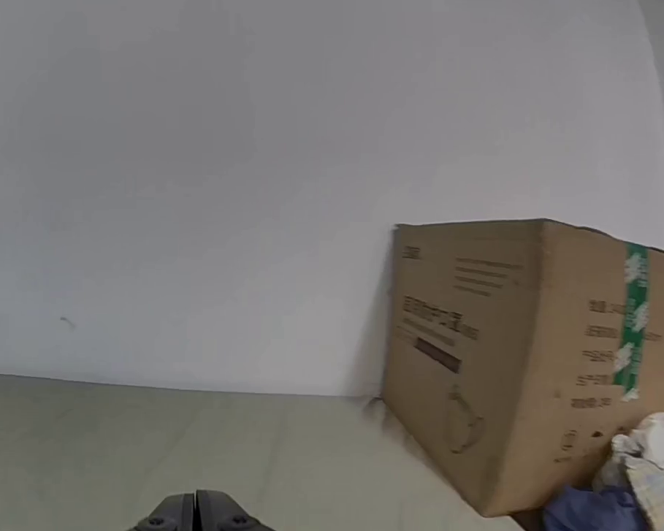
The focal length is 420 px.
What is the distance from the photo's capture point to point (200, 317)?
1.086 meters

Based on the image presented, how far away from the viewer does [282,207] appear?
1.127 meters

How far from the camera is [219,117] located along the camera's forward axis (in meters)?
1.071

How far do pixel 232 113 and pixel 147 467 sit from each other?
90.9 centimetres

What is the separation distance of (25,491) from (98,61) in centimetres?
111.1

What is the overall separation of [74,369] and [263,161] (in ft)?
2.657

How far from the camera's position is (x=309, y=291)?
1.158 m

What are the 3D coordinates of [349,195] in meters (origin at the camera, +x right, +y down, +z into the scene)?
(0.054, -0.195, 1.172)

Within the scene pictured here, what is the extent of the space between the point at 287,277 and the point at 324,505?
25.62 inches

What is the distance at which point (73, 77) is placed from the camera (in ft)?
3.136

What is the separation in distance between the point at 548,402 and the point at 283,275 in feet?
2.428

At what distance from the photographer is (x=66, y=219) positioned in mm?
976

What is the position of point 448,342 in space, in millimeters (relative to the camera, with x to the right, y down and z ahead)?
(254, 155, 876)

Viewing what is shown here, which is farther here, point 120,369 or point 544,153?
point 544,153

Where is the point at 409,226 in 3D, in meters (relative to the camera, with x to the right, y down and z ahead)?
(0.211, -0.107, 1.129)

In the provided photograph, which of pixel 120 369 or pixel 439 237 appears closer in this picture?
pixel 439 237

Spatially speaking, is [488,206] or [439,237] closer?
[439,237]

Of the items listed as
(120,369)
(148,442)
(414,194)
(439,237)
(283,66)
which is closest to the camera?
(148,442)

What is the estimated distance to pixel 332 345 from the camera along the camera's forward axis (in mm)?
1185

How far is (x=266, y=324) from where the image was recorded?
1.133 meters

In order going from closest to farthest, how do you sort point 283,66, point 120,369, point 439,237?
point 439,237
point 120,369
point 283,66

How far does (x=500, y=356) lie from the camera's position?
69.8 cm

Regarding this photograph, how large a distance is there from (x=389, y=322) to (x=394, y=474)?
0.512 m
